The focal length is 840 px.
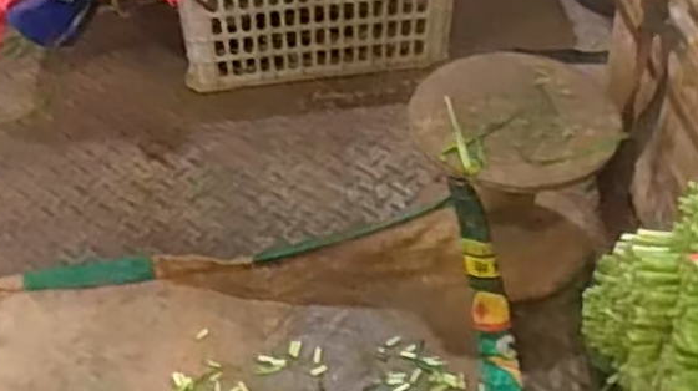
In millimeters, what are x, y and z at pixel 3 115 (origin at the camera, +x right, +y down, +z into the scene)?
(-572, -133, 1360)

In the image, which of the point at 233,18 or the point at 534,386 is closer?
the point at 534,386

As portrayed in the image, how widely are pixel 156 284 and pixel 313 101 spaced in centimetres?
43.1

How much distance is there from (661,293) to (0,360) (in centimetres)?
75.4

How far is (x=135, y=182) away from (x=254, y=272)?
27.1 cm

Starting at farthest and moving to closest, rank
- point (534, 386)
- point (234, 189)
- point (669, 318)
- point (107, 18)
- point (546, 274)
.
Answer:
point (107, 18), point (234, 189), point (546, 274), point (534, 386), point (669, 318)

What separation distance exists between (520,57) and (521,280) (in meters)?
0.288

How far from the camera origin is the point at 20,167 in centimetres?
126.6

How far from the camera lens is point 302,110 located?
1359 mm

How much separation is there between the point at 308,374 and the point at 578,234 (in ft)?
1.367

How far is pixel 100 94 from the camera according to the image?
1.375 meters

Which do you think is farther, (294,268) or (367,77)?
(367,77)

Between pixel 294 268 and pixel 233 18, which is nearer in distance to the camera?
pixel 294 268

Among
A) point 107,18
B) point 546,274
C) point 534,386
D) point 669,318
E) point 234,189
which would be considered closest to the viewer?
point 669,318

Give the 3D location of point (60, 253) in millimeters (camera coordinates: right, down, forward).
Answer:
(-401, 81, 1155)

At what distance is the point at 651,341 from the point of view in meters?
0.729

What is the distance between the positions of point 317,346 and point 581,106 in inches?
16.93

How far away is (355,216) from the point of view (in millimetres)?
1194

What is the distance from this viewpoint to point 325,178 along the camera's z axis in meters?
1.240

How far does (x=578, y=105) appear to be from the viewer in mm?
1024

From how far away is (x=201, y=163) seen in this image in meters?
1.262

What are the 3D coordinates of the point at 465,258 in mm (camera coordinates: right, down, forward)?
(142, 76, 1044)

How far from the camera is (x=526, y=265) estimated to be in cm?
112.1
